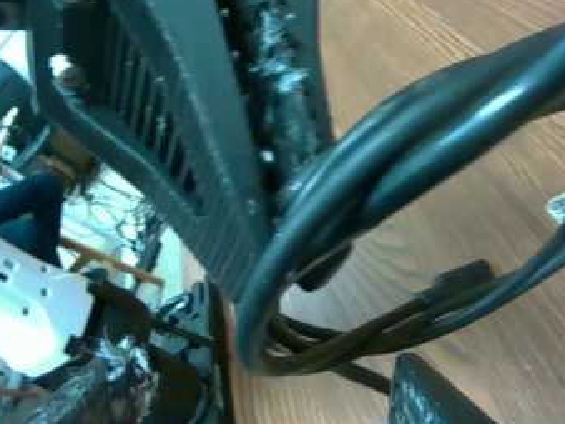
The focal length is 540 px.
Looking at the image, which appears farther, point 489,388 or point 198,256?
point 489,388

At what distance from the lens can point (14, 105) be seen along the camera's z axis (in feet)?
8.77

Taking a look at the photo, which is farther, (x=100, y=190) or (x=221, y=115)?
(x=100, y=190)

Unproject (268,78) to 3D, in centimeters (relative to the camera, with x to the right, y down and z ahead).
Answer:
(-0.2, -2.0, 8.0)

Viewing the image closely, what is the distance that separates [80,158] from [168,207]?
322.4cm

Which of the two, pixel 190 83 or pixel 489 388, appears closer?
pixel 190 83

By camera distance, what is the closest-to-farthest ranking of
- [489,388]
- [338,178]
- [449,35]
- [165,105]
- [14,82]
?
[338,178], [165,105], [489,388], [449,35], [14,82]

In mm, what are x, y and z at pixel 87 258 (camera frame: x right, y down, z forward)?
(-724, 171, 1995)

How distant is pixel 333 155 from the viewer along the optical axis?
0.07 m

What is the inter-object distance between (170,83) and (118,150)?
1.04 inches

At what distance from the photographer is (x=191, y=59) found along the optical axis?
0.244ft

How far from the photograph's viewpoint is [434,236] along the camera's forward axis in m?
0.43

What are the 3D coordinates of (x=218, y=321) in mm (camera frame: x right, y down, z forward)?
(-63, 106, 532)

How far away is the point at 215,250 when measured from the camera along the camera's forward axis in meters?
0.08

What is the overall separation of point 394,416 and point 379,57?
59.9cm

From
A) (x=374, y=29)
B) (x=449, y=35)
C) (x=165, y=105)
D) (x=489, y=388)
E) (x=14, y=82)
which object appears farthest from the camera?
(x=14, y=82)

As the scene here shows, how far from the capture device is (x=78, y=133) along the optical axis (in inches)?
4.30

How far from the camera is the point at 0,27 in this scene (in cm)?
12.0

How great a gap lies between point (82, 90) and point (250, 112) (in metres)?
0.05

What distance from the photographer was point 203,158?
0.08 m

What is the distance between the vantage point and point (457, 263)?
0.41 metres

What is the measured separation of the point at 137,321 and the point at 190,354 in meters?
0.11

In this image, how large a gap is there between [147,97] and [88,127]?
1.9cm
